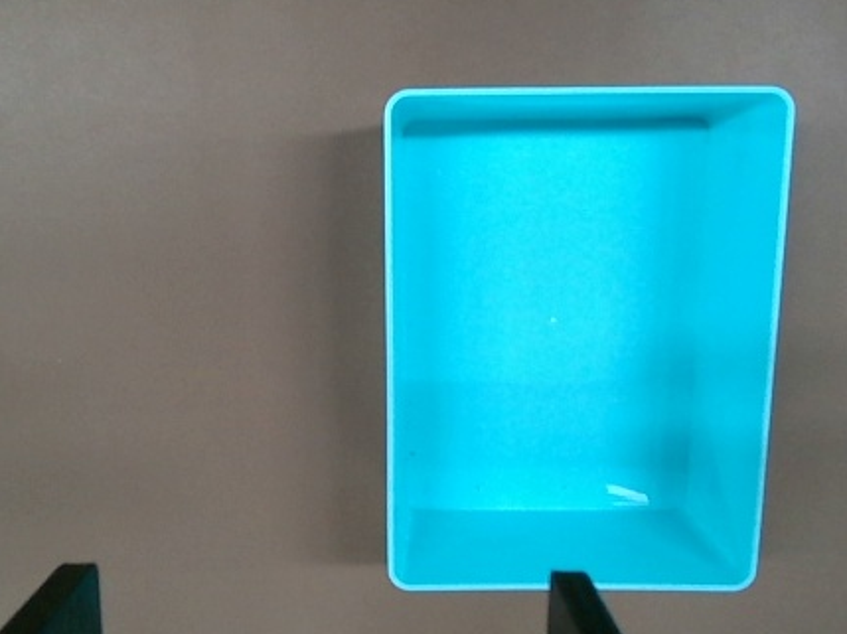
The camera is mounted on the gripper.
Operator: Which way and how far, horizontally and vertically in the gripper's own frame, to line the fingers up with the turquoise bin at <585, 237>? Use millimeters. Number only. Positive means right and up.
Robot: [161, 63]
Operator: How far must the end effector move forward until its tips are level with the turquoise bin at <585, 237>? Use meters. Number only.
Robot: 0.39
